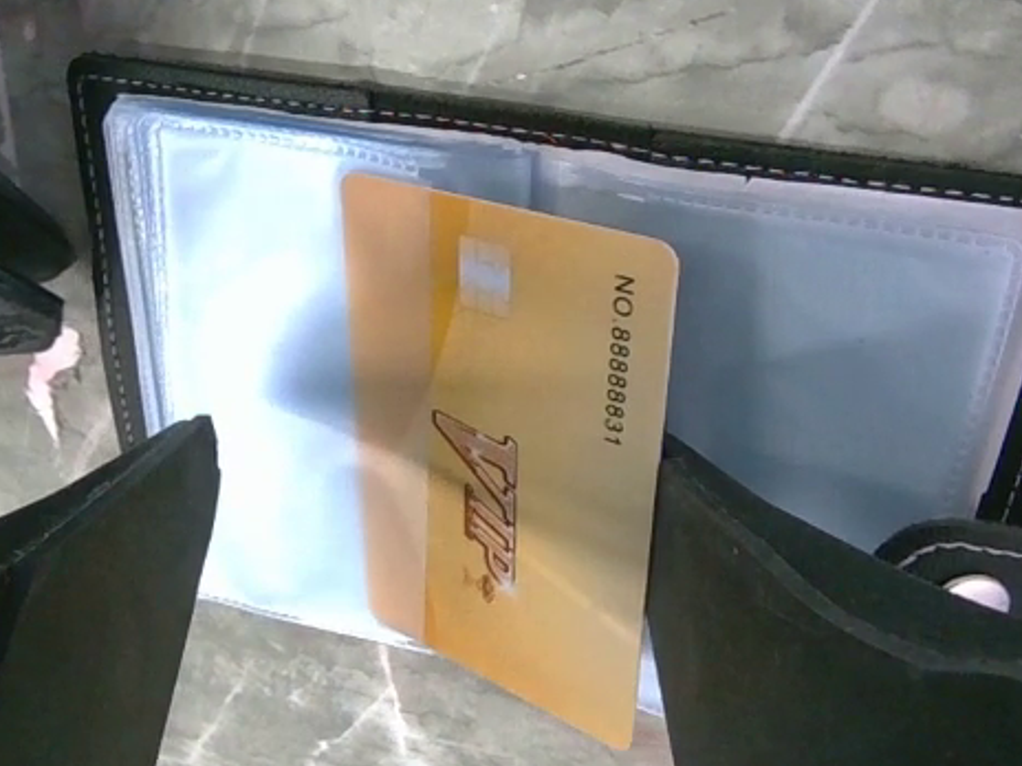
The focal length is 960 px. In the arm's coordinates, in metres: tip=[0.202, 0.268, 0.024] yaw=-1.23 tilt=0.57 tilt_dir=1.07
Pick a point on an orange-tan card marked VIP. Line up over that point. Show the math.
Orange-tan card marked VIP: at (505, 300)
Where the gripper would land: (425, 435)
Gap right in the image ≈ 0.013 m
Gap up in the image ≈ 0.026 m
Image right, in the arm's axes = (cos(yaw), sin(yaw)) = (cos(-1.23), sin(-1.23)) = (0.334, -0.942)
Image up, in the arm's axes = (-sin(yaw), cos(yaw)) = (0.942, 0.334)
Move = gap right × image right + gap up × image up = 0.013 × (0.334, -0.942) + 0.026 × (0.942, 0.334) = (0.029, -0.004) m
Goal = tip + move = (0.202, 0.268) + (0.029, -0.004) = (0.231, 0.264) m
Distance to move = √(0.029² + (-0.004)²) = 0.029 m
Lined up already (within 0.02 m)? 0.029 ≥ 0.02, so no
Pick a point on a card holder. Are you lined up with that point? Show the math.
Card holder: at (915, 274)
Where the gripper would land: (425, 435)
Gap right in the image ≈ 0.065 m
Gap up in the image ≈ 0.033 m
Image right, in the arm's axes = (cos(yaw), sin(yaw)) = (cos(-1.23), sin(-1.23)) = (0.334, -0.942)
Image up, in the arm's axes = (-sin(yaw), cos(yaw)) = (0.942, 0.334)
Move = gap right × image right + gap up × image up = 0.065 × (0.334, -0.942) + 0.033 × (0.942, 0.334) = (0.053, -0.050) m
Goal = tip + move = (0.202, 0.268) + (0.053, -0.050) = (0.255, 0.218) m
Distance to move = √(0.053² + (-0.050)²) = 0.073 m
Lined up (within 0.02 m)? 0.073 ≥ 0.02, so no
